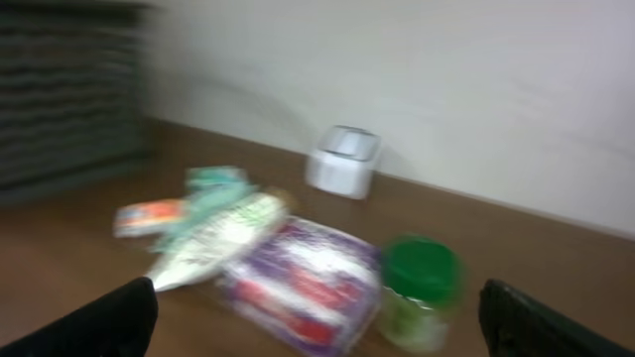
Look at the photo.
**Question:** From the camera, how far is pixel 350,287?
**Answer:** 0.285 m.

**Question:** How far from the camera would you say pixel 435,324 is?
**Answer:** 0.272 m.

**Question:** From the camera, how far is pixel 26,178?
**Answer:** 0.467 m.

**Question:** Report the depth value at pixel 538,161.
**Answer:** 0.520 m.

**Question:** What's the depth of pixel 507,100 in this frame?
**Answer:** 0.512 m.

